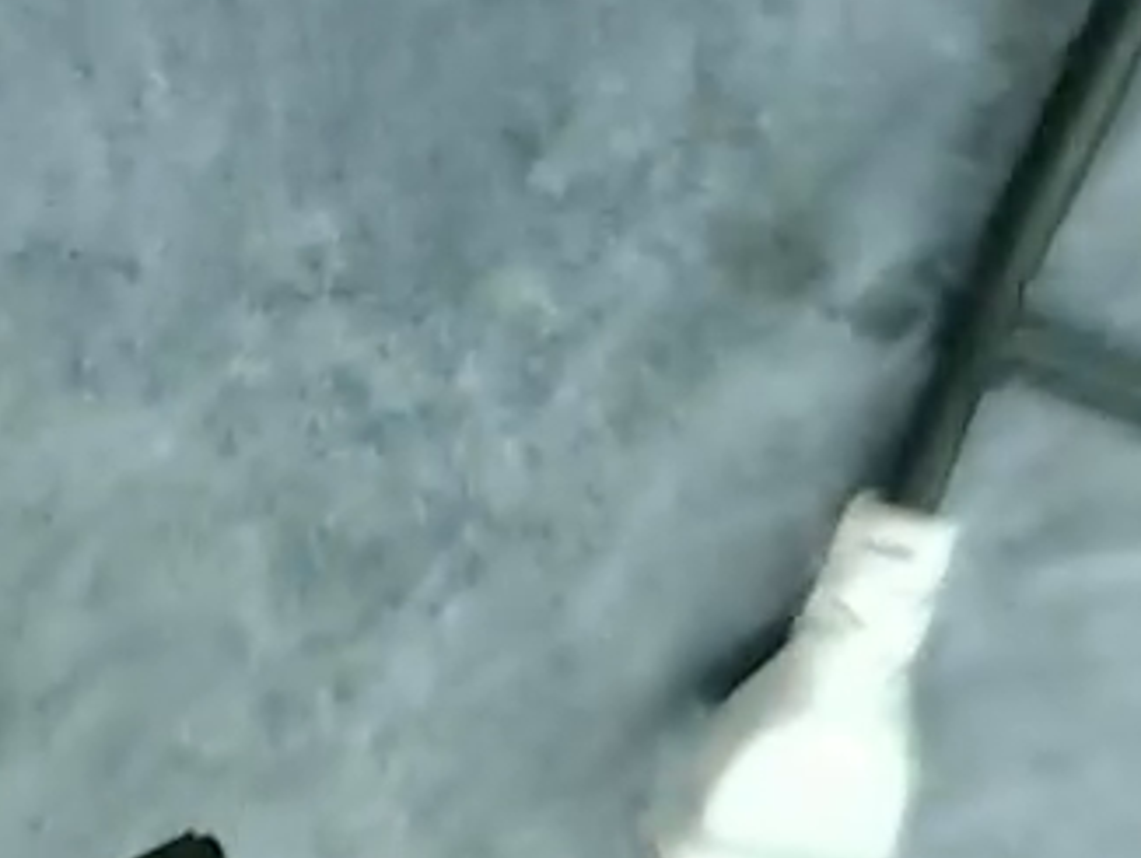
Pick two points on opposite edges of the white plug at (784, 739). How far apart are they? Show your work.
Real size ≈ 2.1 cm
Edge pixels: (712, 729), (913, 758)
Apparent size = √((913 - 712)² + (758 - 729)²) = 203 px
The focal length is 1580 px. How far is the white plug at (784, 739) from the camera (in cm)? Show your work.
Depth = focal length · real size / apparent size = 1580 · 2.1 / 203 = 16.3 cm
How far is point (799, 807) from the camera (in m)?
0.17
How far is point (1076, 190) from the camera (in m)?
0.14
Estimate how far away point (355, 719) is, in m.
0.18
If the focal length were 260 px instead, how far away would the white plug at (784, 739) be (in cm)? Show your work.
Depth = focal length · real size / apparent size = 260 · 2.1 / 203 = 2.7 cm
